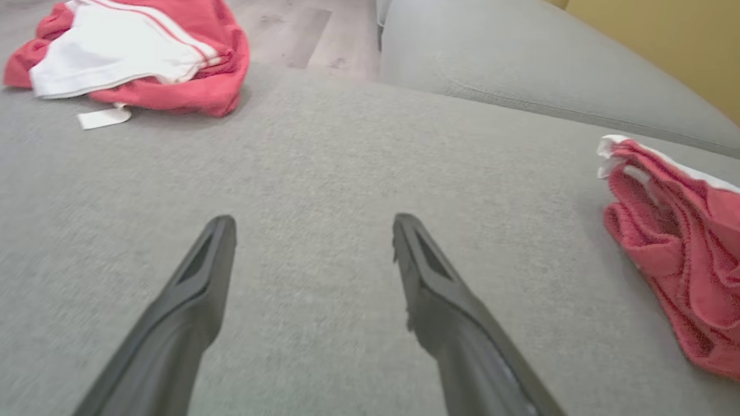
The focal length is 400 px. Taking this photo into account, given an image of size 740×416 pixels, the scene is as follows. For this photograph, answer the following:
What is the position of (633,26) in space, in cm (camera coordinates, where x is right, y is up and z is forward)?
(69.8, 48.4, 113.3)

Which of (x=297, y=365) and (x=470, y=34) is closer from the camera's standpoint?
(x=297, y=365)

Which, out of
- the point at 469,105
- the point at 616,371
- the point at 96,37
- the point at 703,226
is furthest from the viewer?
the point at 469,105

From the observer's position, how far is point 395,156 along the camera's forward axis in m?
0.30

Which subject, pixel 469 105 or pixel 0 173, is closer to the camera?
pixel 0 173

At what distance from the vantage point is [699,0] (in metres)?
0.93

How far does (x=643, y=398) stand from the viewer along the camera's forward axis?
0.20 meters

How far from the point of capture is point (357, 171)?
0.28 m

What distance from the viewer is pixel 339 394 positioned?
165 millimetres

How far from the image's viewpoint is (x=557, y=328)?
0.21 meters

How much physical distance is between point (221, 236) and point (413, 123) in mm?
285

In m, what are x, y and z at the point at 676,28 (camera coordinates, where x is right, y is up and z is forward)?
(0.699, 0.412, 0.979)

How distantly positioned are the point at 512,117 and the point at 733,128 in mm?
545

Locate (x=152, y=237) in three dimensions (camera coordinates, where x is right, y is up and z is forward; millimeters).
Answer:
(-112, -16, 196)

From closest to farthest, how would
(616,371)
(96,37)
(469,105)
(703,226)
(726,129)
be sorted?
(616,371), (703,226), (96,37), (469,105), (726,129)

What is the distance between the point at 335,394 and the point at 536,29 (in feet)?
3.08

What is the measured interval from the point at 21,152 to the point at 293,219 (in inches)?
7.19

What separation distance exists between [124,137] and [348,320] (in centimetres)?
19.9

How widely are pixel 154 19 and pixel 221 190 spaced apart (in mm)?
200

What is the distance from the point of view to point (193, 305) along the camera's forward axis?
0.239 feet

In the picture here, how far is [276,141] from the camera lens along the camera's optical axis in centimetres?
28.6

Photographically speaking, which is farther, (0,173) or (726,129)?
(726,129)

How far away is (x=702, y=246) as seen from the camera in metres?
0.23
